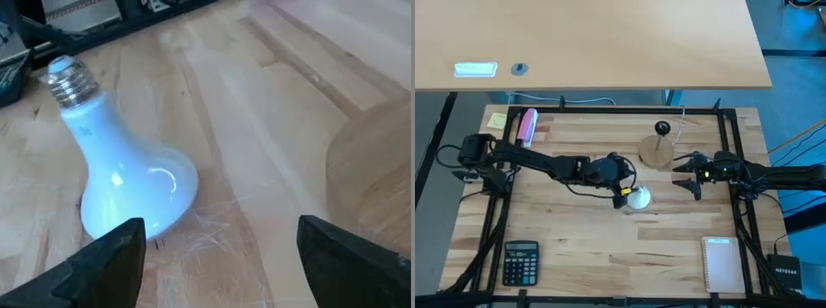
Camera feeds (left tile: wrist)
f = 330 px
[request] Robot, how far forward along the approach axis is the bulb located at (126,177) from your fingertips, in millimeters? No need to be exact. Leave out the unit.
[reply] 103
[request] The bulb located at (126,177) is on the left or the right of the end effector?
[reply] left
